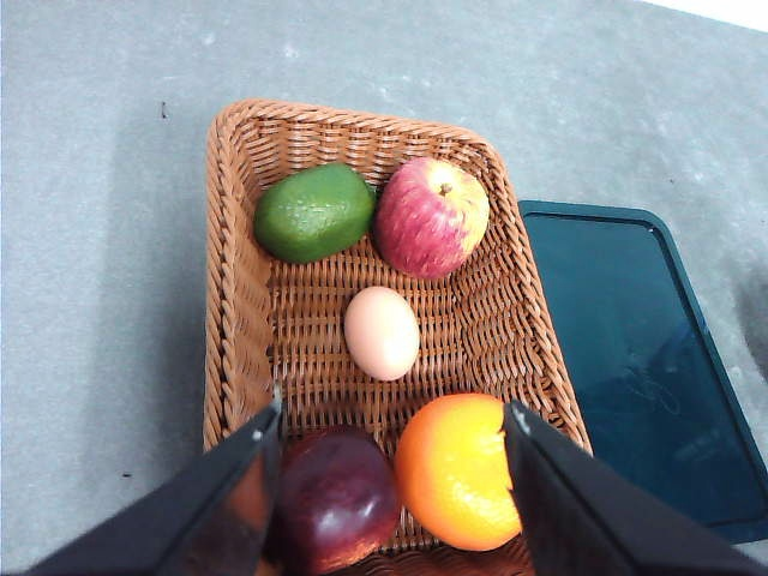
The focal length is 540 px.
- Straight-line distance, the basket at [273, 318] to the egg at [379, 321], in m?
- Best guess: 0.068 meters.
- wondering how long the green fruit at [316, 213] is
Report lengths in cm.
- Probably 7.7 centimeters.
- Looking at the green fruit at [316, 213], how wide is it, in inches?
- That'd be about 2.0 inches.
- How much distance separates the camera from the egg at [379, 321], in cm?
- It's 31.4 centimeters away.
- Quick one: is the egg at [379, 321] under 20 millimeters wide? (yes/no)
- no
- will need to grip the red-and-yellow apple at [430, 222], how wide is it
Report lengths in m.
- I'd say 0.066 meters.
